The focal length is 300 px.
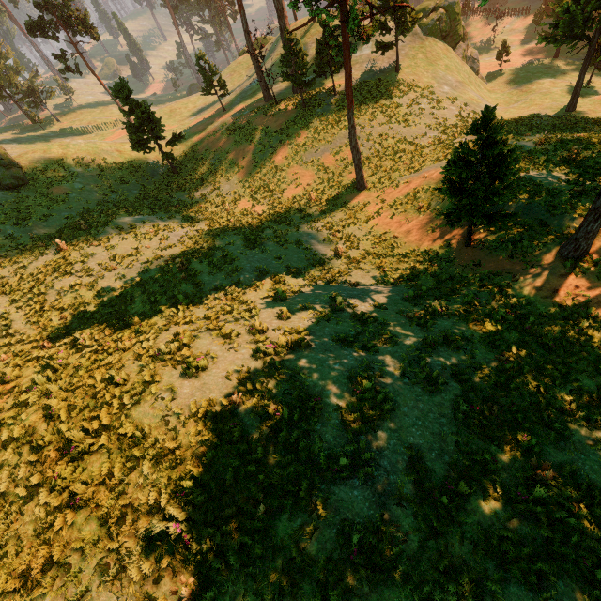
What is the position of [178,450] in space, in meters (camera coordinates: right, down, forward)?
(-2.61, 3.21, 6.44)

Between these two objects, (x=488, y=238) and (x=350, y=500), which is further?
(x=488, y=238)

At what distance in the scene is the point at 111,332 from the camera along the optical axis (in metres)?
11.9

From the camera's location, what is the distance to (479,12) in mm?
60625

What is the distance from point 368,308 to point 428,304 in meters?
2.48

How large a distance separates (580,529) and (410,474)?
3.34 meters

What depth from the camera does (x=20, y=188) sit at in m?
26.1

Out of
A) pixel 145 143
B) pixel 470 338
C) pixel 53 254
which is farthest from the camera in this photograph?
pixel 145 143

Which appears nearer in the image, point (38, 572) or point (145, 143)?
point (38, 572)

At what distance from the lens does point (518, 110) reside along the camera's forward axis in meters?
32.7

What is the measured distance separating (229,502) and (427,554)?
390 centimetres

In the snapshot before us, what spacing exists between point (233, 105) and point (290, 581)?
4481 cm

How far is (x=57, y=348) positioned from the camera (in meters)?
11.1

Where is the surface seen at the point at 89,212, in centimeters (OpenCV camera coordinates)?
(-1777, -740, 2533)

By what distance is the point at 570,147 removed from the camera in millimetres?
17766

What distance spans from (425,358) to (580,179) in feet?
45.0

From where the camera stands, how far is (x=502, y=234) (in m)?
14.3

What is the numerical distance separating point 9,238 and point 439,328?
28.4 metres

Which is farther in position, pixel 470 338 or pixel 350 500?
pixel 470 338

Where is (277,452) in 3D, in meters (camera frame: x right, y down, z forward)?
(-0.49, 3.24, 6.41)

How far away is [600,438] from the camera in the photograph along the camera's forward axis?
7480 millimetres

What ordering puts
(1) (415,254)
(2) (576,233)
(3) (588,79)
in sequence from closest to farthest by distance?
(2) (576,233), (1) (415,254), (3) (588,79)

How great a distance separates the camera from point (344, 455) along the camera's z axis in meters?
6.46
